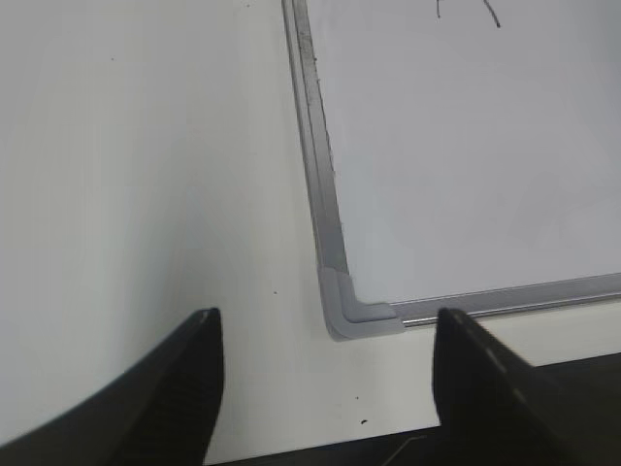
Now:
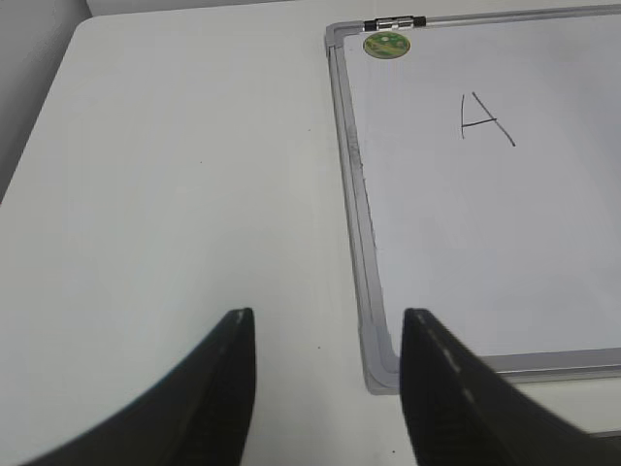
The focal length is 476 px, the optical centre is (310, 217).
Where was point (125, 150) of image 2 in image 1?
[11, 46]
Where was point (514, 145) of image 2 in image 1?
[499, 26]
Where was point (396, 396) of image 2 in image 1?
[358, 343]
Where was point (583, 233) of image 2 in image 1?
[567, 142]
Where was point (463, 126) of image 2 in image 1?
[439, 3]
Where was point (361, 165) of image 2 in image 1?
[314, 60]
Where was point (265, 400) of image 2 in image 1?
hidden
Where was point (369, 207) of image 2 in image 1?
[325, 118]
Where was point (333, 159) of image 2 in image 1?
[279, 51]
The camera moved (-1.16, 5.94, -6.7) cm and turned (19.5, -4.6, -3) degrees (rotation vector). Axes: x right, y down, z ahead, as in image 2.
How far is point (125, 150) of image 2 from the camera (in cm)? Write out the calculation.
Match in image 1: (11, 46)
Lens distortion: small
Without the rotation = (11, 46) rotated by (-19.5, 4.6, 3) degrees = (82, 206)
Shift in y = 206 − 150 = 56 px
Pixels from centre = 206 − 217 = -11 px
Depth = (focal length × move down − pixels from centre × move ahead) / shift = (476 × 5.94 − (-11) × (-6.7)) / 56 = (2827.44 − 73.7) / 56 = 2753.74 / 56 = 49.2 cm
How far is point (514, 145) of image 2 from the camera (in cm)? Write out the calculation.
Match in image 1: (499, 26)
Lens distortion: small
Without the rotation = (499, 26) rotated by (-19.5, 4.6, 3) degrees = (535, 204)
Shift in y = 204 − 145 = 59 px
Pixels from centre = 204 − 217 = -13 px
Depth = (focal length × move down − pixels from centre × move ahead) / shift = (476 × 5.94 − (-13) × (-6.7)) / 59 = (2827.44 − 87.1) / 59 = 2740.34 / 59 = 46.4 cm
